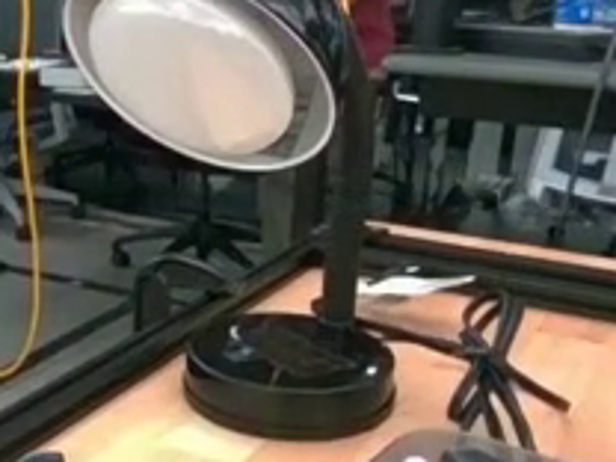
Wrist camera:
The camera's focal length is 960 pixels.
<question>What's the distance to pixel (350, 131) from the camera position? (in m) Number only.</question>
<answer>0.525</answer>
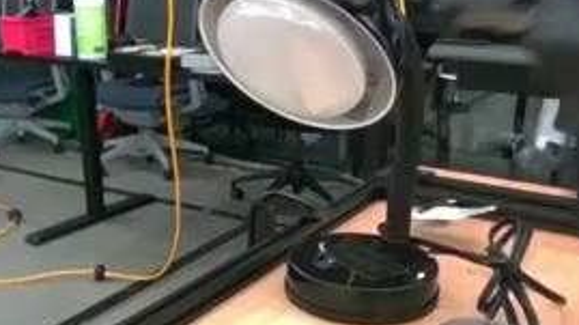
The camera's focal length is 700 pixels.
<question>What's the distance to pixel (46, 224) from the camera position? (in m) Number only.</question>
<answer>3.016</answer>
